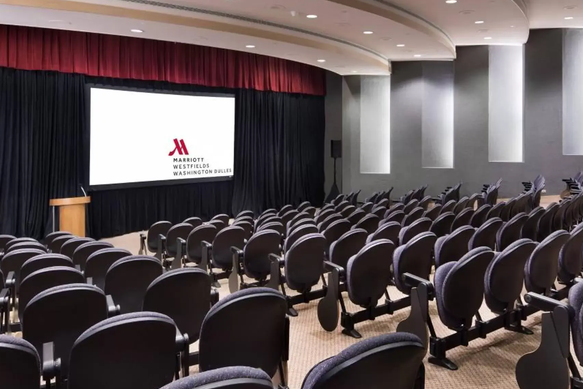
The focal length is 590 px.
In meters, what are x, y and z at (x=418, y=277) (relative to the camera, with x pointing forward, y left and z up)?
(4.44, -0.98, -0.64)

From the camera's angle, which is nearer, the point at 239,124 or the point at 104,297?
the point at 104,297

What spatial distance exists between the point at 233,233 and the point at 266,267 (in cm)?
94

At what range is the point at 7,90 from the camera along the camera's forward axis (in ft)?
37.4

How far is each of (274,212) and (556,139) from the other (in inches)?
364

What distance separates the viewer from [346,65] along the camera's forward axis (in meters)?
15.5

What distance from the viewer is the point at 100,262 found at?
17.2 feet

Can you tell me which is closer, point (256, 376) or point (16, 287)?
point (256, 376)

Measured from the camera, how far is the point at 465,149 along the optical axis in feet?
55.2

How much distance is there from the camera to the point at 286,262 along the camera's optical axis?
520cm

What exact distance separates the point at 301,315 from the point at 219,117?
33.1 ft

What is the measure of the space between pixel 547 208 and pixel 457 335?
3.67 metres

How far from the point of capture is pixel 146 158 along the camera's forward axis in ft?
43.2

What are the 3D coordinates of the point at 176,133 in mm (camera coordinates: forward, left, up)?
(13899, 2584, 1345)

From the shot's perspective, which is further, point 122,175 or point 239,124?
point 239,124

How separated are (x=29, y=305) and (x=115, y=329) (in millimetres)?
935

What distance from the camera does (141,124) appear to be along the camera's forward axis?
13.1 meters

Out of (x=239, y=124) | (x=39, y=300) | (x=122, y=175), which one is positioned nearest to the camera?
(x=39, y=300)

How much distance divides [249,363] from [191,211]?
1228 cm

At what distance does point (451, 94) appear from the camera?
56.2 feet

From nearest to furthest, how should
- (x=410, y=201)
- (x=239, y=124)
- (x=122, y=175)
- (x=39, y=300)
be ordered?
(x=39, y=300)
(x=410, y=201)
(x=122, y=175)
(x=239, y=124)

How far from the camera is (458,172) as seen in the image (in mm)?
16901

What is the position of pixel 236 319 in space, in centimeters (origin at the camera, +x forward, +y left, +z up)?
(262, 24, -56)
